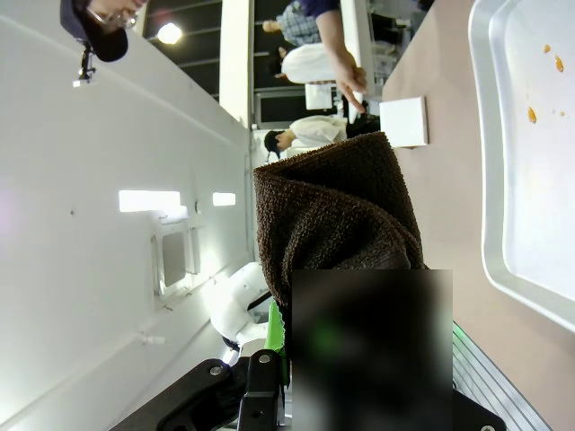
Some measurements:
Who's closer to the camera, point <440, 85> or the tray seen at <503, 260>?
tray seen at <503, 260>
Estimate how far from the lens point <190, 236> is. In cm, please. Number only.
345.1
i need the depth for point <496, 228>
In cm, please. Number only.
35.0
